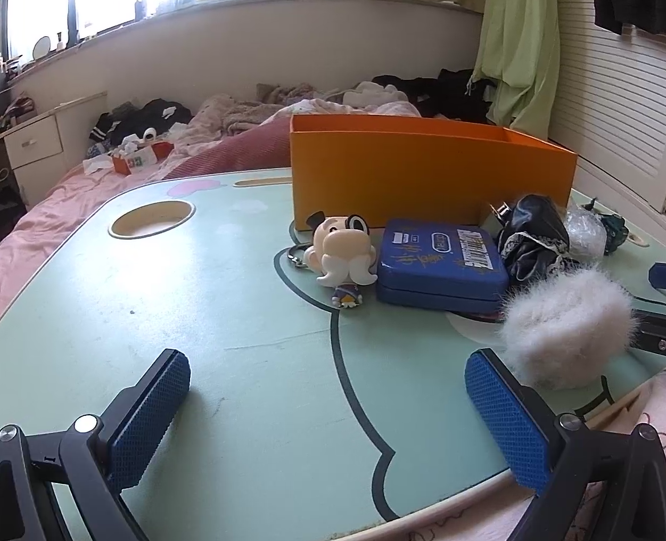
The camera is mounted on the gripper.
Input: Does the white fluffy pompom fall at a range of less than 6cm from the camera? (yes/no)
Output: No
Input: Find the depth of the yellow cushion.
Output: Not in view
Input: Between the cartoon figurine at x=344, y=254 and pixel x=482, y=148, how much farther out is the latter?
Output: Approximately 5.3cm
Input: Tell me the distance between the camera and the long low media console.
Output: Not in frame
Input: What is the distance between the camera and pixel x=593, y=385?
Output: Approximately 10.2cm
